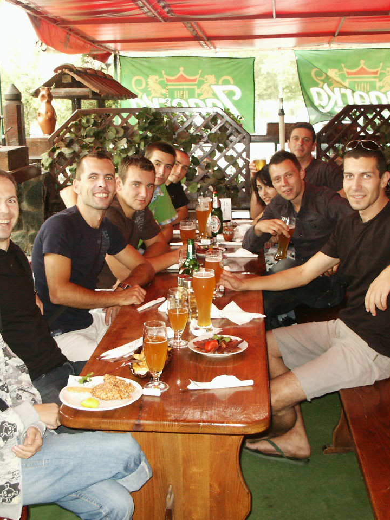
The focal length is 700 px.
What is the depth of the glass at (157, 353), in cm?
209.7
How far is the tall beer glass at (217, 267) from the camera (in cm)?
309.7
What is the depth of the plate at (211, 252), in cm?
390.5
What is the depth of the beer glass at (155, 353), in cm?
209.7
